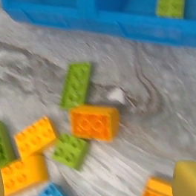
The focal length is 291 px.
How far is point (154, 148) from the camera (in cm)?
30.3
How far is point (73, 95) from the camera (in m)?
0.364
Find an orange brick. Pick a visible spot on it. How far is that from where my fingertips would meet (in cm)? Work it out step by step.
Where the fingertips would meet: at (87, 176), depth ≈ 9.3 cm
Orange brick: at (95, 122), depth ≈ 31.5 cm
Forward = object depth - fingertip depth = 31.5 - 9.3 = 22.2 cm
Right of the fingertips ≈ 1.1 cm
Down from the fingertips ≈ 2.4 cm
Straight-line distance = sqrt(forward^2 + right^2 + down^2) = sqrt(22.2^2 + 1.1^2 + 2.4^2) = 22.4 cm
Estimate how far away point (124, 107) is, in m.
0.340
